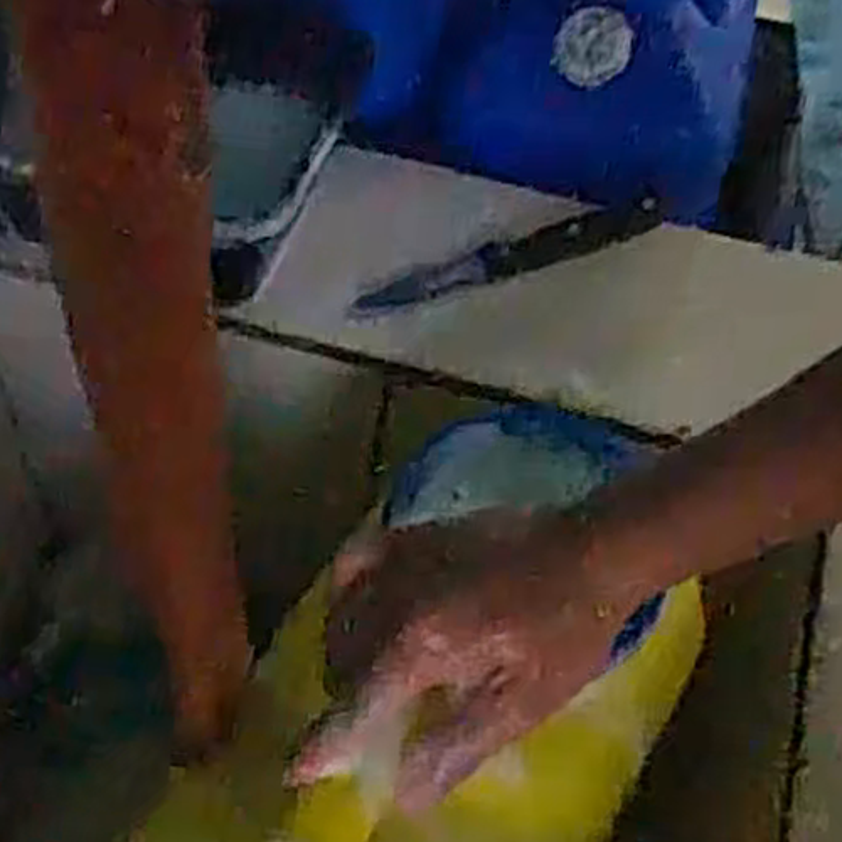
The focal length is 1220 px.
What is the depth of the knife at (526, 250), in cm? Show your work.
Edges: (351, 306), (662, 213)
Actual size across the line of sight ≈ 17.0 cm
Apparent size = √((662 − 351)² + (306 − 213)²) = 325 px
Distance = focal length × actual size / apparent size = 1220 × 17.0 / 325 = 63.8 cm
